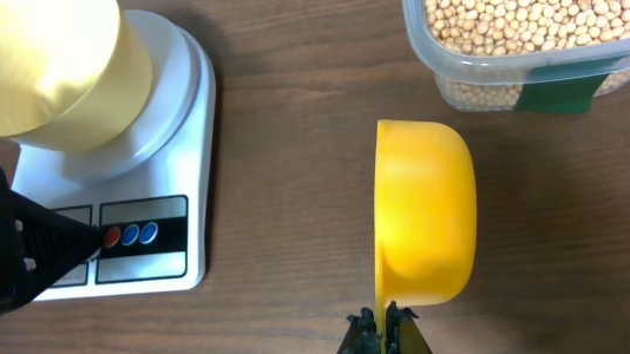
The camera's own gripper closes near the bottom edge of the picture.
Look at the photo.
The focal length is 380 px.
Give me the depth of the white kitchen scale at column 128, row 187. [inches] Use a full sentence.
The range from the camera to the white kitchen scale at column 128, row 187 is 10.5 in.
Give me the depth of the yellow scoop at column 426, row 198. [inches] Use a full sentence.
The range from the camera to the yellow scoop at column 426, row 198 is 4.1 in.
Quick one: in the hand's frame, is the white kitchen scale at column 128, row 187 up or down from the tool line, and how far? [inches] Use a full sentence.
The up/down offset of the white kitchen scale at column 128, row 187 from the tool axis, in the tool frame, is 1.0 in down.
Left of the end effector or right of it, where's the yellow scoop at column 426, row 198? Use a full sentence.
To reach the yellow scoop at column 426, row 198, the hand has to go right.
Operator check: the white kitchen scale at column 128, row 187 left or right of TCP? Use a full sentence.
In this image, the white kitchen scale at column 128, row 187 sits on the gripper's left.
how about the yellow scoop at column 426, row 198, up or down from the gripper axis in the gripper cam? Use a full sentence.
Judging by the wrist camera, the tool tip reaches alignment with the yellow scoop at column 426, row 198 by moving up.
